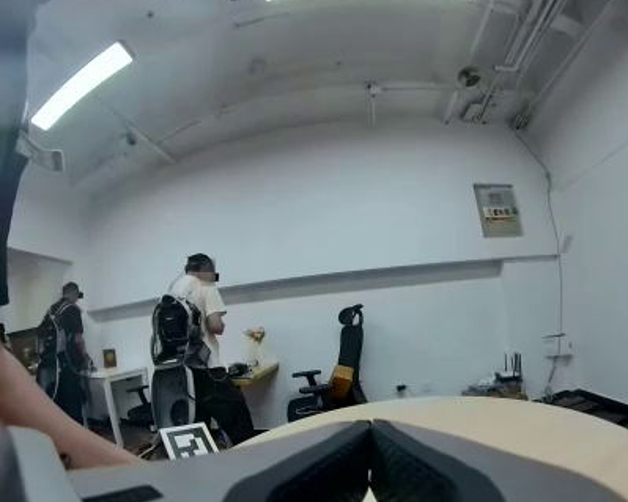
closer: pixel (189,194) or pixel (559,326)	Pixel (559,326).
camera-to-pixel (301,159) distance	2.4 metres.
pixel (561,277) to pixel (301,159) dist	2.8 metres.
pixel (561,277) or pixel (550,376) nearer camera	Pixel (550,376).
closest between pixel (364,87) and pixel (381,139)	Pixel (364,87).
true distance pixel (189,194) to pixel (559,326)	4.0 metres.
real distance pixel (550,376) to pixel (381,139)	2.8 metres.
